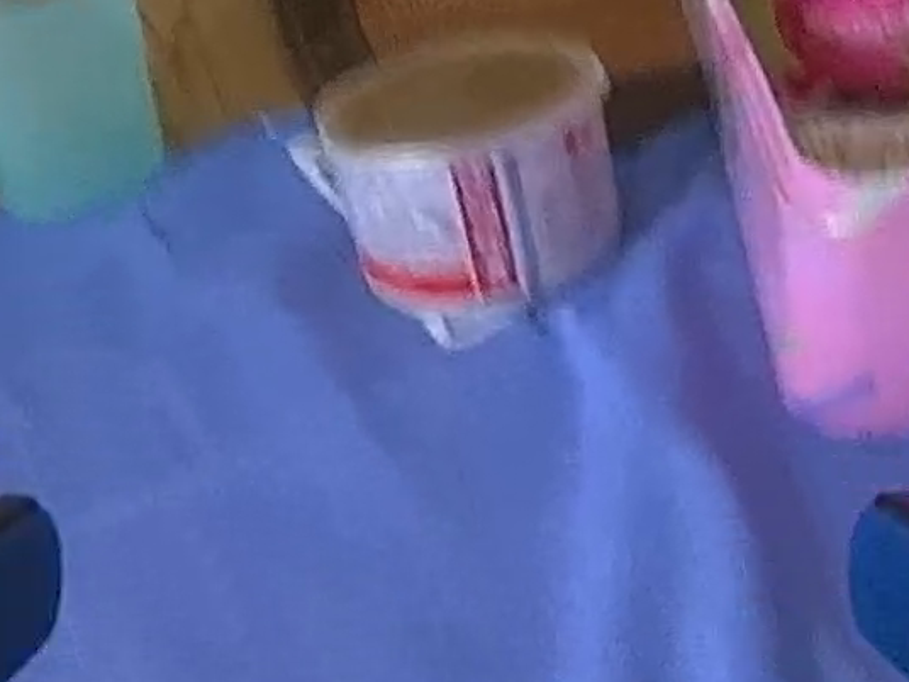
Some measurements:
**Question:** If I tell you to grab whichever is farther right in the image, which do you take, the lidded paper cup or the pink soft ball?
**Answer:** the pink soft ball

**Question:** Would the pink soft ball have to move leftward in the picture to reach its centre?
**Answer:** yes

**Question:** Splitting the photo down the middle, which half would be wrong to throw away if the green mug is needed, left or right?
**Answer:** left

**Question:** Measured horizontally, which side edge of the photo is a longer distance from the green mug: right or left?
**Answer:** right

